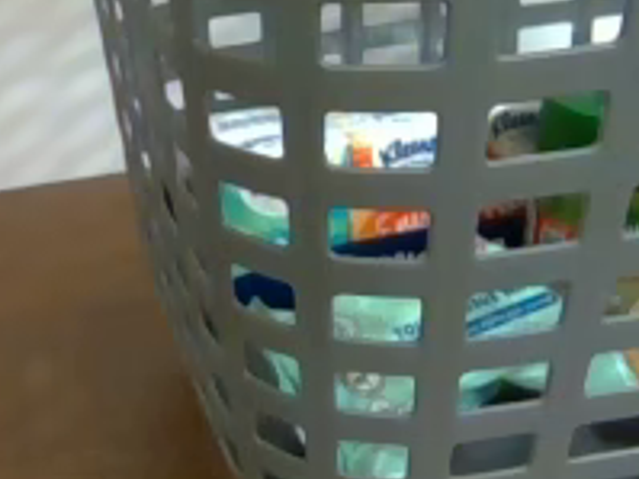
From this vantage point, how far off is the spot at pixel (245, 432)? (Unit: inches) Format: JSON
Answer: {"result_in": 11.6}
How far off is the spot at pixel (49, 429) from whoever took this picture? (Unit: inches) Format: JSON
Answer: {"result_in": 15.7}
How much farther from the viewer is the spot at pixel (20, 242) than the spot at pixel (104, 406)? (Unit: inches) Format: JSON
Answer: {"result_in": 5.2}
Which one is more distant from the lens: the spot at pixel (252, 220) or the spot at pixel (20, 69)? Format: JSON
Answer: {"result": "spot at pixel (20, 69)"}
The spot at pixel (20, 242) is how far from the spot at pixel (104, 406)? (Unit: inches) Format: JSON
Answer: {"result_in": 6.5}
